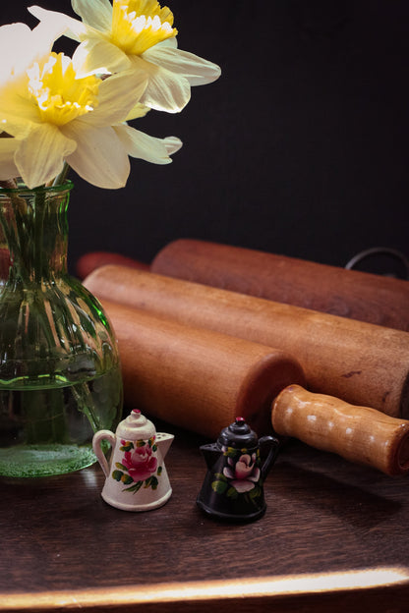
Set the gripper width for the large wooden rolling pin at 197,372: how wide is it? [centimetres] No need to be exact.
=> Approx. 6cm.
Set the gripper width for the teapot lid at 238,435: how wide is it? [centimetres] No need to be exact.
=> Approx. 2cm.
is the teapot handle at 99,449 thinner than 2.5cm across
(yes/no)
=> Yes.
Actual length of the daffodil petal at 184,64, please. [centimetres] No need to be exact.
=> Approx. 4cm.
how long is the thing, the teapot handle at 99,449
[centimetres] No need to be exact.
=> Approx. 3cm.
